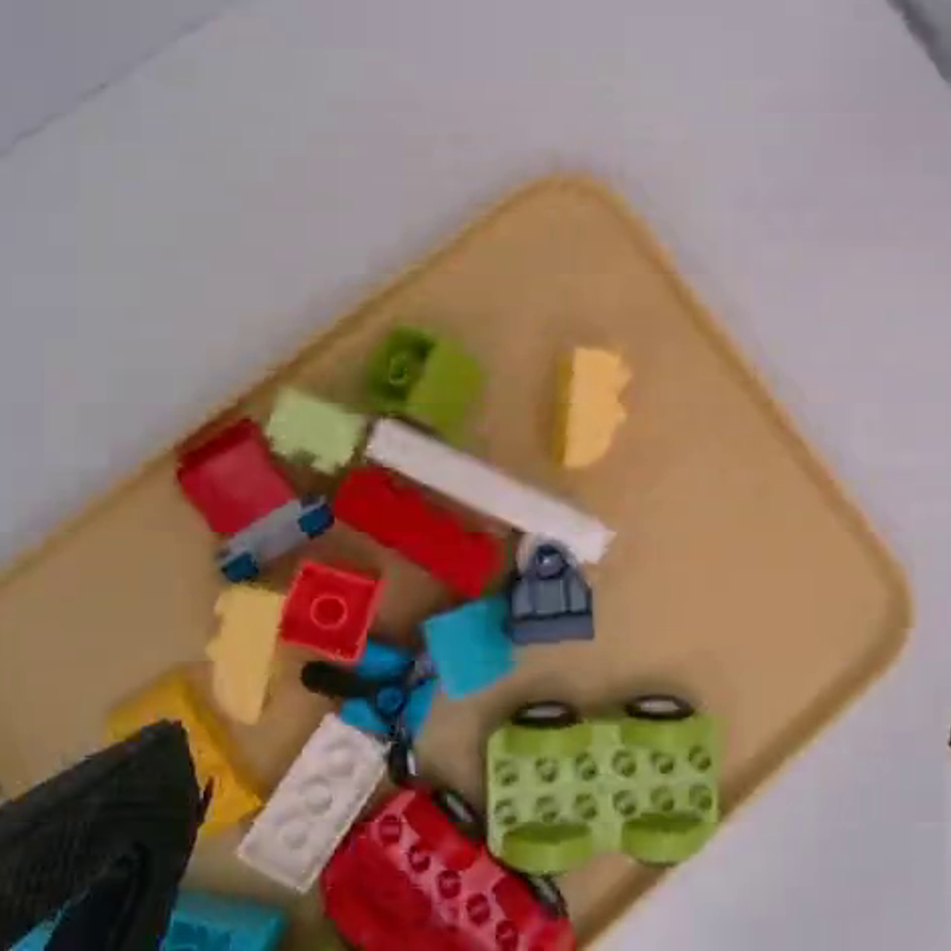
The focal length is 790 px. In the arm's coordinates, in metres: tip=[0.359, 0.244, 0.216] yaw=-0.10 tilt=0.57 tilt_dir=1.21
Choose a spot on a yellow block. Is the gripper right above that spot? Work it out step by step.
Yellow block: pixel (168, 700)
Going straight down, the gripper lands at: (490, 612)
Gap right in the picture: about -0.122 m
Gap up in the picture: about -0.032 m
Picture right, in the arm's axes = (cos(yaw), sin(yaw)) = (cos(-0.10), sin(-0.10)) = (0.995, -0.100)
Picture up, in the arm's axes = (-sin(yaw), cos(yaw)) = (0.100, 0.995)
Move = gap right * picture right + gap up * picture up = -0.122 * (0.995, -0.100) + (-0.032) * (0.100, 0.995) = (-0.125, -0.020) m
Goal = tip + move = (0.359, 0.244) + (-0.125, -0.020) = (0.234, 0.224) m
Length of the move = sqrt((-0.125)^2 + (-0.020)^2) = 0.127 m
Lined up (within 0.02 m)? 0.127 >= 0.02, so no
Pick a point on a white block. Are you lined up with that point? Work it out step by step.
White block: pixel (460, 476)
Going straight down, the gripper lands at: (490, 612)
Gap right in the picture: about -0.012 m
Gap up in the picture: about 0.052 m
Picture right, in the arm's axes = (cos(yaw), sin(yaw)) = (cos(-0.10), sin(-0.10)) = (0.995, -0.100)
Picture up, in the arm's axes = (-sin(yaw), cos(yaw)) = (0.100, 0.995)
Move = gap right * picture right + gap up * picture up = -0.012 * (0.995, -0.100) + 0.052 * (0.100, 0.995) = (-0.007, 0.053) m
Goal = tip + move = (0.359, 0.244) + (-0.007, 0.053) = (0.352, 0.297) m
Length of the move = sqrt((-0.007)^2 + 0.053^2) = 0.053 m
Lined up (within 0.02 m)? 0.053 >= 0.02, so no
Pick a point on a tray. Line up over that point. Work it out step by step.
Tray: pixel (750, 597)
Going straight down, the gripper lands at: (490, 612)
Gap right in the picture: about 0.117 m
Gap up in the picture: about 0.003 m
Picture right, in the arm's axes = (cos(yaw), sin(yaw)) = (cos(-0.10), sin(-0.10)) = (0.995, -0.100)
Picture up, in the arm's axes = (-sin(yaw), cos(yaw)) = (0.100, 0.995)
Move = gap right * picture right + gap up * picture up = 0.117 * (0.995, -0.100) + 0.003 * (0.100, 0.995) = (0.117, -0.009) m
Goal = tip + move = (0.359, 0.244) + (0.117, -0.009) = (0.476, 0.235) m
Length of the move = sqrt(0.117^2 + (-0.009)^2) = 0.117 m
Lined up before moving (within 0.02 m)? 0.117 >= 0.02, so no
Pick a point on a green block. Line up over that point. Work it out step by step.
Green block: pixel (424, 381)
Going straight down, the gripper lands at: (490, 612)
Gap right in the picture: about -0.026 m
Gap up in the picture: about 0.089 m
Picture right, in the arm's axes = (cos(yaw), sin(yaw)) = (cos(-0.10), sin(-0.10)) = (0.995, -0.100)
Picture up, in the arm's axes = (-sin(yaw), cos(yaw)) = (0.100, 0.995)
Move = gap right * picture right + gap up * picture up = -0.026 * (0.995, -0.100) + 0.089 * (0.100, 0.995) = (-0.017, 0.091) m
Goal = tip + move = (0.359, 0.244) + (-0.017, 0.091) = (0.342, 0.335) m
Length of the move = sqrt((-0.017)^2 + 0.091^2) = 0.093 m
Lined up before moving (within 0.02 m)? 0.093 >= 0.02, so no
